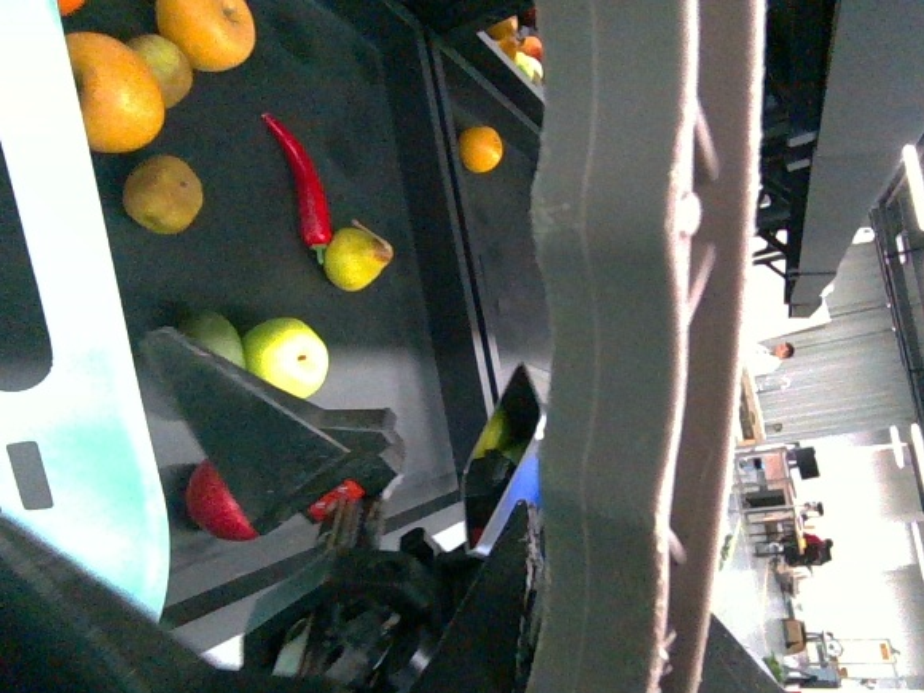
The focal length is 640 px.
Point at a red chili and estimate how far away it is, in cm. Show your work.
Location: (300, 168)
Edges: (284, 127), (324, 248)
Size in pixels = sqrt((324 - 284)^2 + (248 - 127)^2) = 127 px
Physical size: about 13.7 cm
Depth = focal length * physical size / size in pixels = 640 * 13.7 / 127 = 69.0 cm
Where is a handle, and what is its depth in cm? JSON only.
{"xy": [630, 367], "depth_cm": 5.2}
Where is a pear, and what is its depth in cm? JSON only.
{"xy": [359, 257], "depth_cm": 71.5}
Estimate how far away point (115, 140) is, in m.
0.47
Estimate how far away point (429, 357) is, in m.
0.90
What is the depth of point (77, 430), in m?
0.19
